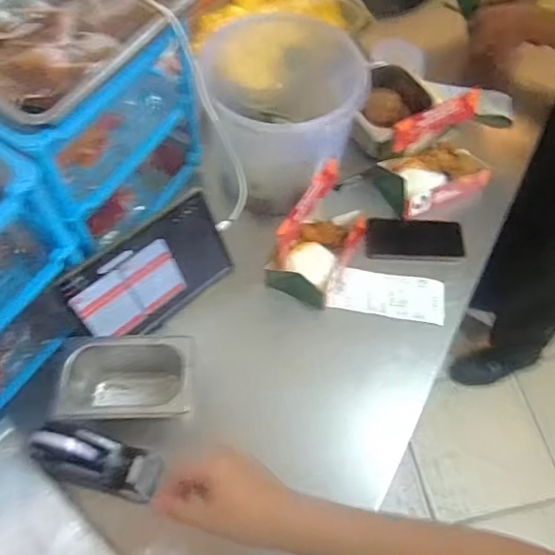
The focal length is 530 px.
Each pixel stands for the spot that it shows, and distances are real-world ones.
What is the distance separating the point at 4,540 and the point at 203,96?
620 mm

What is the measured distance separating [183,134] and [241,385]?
0.441 meters

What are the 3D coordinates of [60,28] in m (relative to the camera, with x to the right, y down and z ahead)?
(-0.275, -0.315, 0.672)

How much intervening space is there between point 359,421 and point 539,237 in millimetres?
793

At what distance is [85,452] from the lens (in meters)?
0.671

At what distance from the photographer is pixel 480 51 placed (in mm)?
1106

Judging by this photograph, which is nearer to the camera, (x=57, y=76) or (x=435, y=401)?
(x=57, y=76)

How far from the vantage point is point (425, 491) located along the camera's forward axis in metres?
1.514

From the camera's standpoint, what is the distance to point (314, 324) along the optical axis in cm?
86.1

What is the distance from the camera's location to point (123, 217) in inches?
36.24

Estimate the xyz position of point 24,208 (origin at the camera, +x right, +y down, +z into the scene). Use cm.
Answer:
(-27.5, -7.5, 57.7)

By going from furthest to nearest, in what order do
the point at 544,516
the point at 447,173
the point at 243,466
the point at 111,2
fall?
the point at 544,516
the point at 447,173
the point at 111,2
the point at 243,466

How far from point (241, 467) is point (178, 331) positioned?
1.223ft

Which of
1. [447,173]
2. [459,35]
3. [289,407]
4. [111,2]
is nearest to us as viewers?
[111,2]

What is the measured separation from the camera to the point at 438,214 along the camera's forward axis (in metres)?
0.950

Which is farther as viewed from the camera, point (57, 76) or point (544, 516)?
point (544, 516)

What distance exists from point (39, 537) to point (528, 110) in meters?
1.180

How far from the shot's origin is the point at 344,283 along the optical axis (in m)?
0.881

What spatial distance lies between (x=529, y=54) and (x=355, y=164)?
16.92 inches

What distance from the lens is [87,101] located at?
63.2 centimetres

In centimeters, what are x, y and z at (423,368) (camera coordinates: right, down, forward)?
(22.4, 14.0, 81.2)

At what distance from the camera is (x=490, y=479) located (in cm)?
153.0

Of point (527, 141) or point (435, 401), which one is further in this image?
point (435, 401)
